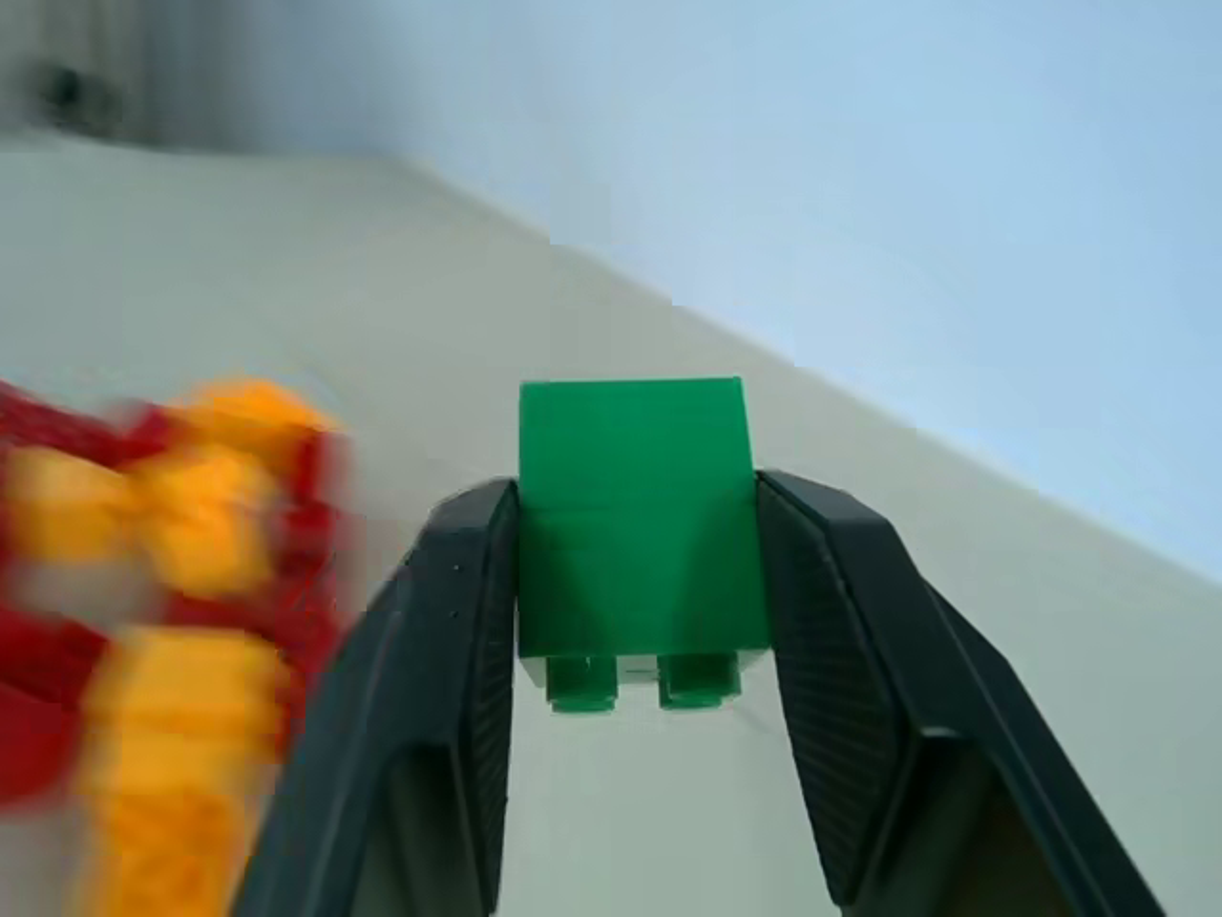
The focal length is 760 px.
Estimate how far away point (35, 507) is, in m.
0.252
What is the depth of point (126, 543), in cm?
26.5
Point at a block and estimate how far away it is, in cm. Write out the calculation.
Location: (69, 505)
Endpoints: (69, 455), (69, 560)
Apparent size = 560 - 455 = 105 px
Physical size ≈ 3.7 cm
Distance from the camera = focal length × physical size / apparent size = 760 × 3.7 / 105 = 26.8 cm
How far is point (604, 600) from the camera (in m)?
0.092
